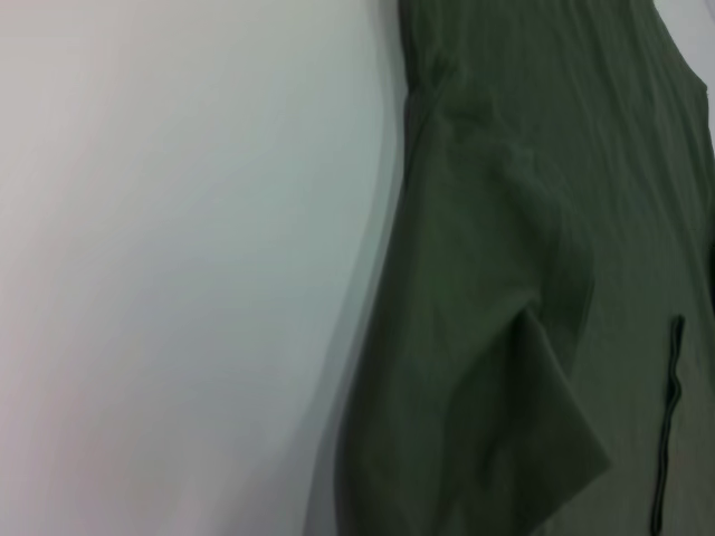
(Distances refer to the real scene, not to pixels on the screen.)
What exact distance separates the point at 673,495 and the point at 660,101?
36.0cm

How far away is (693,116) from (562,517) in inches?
20.91

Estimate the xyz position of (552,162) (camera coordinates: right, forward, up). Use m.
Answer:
(0.111, 0.376, 0.061)

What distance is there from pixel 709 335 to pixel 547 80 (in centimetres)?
25.6

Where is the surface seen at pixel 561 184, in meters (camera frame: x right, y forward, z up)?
(0.112, 0.364, 0.047)

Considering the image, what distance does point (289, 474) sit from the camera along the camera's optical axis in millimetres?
180

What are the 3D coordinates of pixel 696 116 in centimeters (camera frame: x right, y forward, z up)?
(34.9, 69.3, 15.7)

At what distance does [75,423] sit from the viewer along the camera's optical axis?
0.462ft

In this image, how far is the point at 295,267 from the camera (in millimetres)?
202

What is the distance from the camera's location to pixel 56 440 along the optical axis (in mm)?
137

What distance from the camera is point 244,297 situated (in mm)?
184

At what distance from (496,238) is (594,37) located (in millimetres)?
291

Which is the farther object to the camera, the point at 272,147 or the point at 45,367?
the point at 272,147

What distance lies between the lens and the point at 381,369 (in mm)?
216

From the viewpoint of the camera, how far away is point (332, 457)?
0.194 m

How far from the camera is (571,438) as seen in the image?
0.783ft

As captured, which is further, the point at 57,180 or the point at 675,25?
the point at 675,25

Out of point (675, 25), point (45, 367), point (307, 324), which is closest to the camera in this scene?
point (45, 367)

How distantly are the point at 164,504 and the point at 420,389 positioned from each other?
0.097m

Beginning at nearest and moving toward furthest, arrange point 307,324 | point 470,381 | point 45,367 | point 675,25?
point 45,367 < point 307,324 < point 470,381 < point 675,25

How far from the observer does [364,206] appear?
237 mm

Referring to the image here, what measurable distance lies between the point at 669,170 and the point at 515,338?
36.1cm

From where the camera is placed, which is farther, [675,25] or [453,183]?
[675,25]
